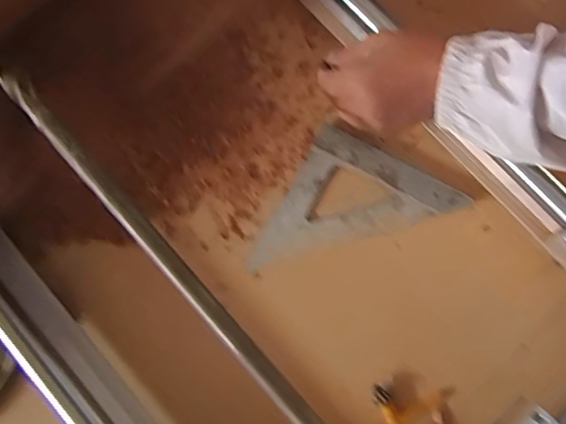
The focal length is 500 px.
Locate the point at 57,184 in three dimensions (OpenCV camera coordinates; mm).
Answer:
(-234, -29, 565)

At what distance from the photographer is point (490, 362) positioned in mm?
490

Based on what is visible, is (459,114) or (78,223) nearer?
(459,114)

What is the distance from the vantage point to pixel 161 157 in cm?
55.4

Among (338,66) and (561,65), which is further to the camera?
(338,66)

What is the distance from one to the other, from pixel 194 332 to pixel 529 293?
1.401ft

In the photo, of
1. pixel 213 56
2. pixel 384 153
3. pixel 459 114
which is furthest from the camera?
pixel 213 56

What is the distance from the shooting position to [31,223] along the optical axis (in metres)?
0.568

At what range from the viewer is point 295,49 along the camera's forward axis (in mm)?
572

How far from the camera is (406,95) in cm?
41.9

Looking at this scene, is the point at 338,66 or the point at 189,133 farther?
the point at 189,133

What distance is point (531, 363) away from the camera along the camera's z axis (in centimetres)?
47.6

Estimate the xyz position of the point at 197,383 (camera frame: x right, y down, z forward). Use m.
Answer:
(-0.107, 0.219, 0.668)

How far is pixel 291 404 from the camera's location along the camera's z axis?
341 millimetres

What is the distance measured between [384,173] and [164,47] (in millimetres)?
277

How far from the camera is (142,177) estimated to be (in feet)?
1.805

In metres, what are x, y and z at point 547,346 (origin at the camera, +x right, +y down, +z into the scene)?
(0.266, 0.136, 0.479)

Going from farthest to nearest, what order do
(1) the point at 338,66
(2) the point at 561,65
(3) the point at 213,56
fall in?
1. (3) the point at 213,56
2. (1) the point at 338,66
3. (2) the point at 561,65

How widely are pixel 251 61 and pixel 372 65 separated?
0.634 ft

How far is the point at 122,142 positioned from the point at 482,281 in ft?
1.341

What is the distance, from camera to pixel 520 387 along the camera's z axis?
18.46 inches

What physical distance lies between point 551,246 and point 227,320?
311 mm

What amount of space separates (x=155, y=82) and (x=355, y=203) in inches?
9.96
